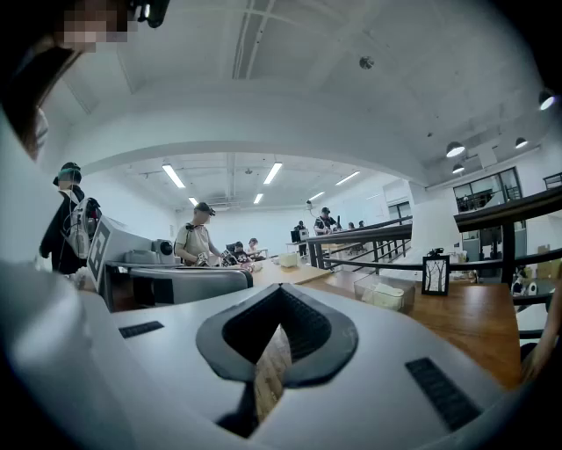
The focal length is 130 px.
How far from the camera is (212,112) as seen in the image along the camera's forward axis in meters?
1.129

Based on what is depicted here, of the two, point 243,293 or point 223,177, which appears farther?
point 223,177

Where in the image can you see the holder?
(385, 291)

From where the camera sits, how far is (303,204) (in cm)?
606.5

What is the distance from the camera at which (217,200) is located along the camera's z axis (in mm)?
5299

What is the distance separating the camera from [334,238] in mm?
1089

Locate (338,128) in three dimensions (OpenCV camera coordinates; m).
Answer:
(0.919, -1.541, 1.838)

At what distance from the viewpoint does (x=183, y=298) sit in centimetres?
7.8

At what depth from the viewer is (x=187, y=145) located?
3.564 feet

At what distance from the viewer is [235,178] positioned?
4.252m

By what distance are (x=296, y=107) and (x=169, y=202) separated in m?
5.373

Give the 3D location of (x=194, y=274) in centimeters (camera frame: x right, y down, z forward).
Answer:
(-6.7, 4.0, 8.6)

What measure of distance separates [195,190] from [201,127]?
3936 mm

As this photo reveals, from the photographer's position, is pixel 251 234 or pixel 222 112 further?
pixel 251 234

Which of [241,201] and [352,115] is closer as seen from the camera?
[352,115]

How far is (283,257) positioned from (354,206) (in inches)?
194.27

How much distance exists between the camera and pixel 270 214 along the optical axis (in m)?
5.783

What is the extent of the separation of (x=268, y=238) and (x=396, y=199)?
5.297 metres
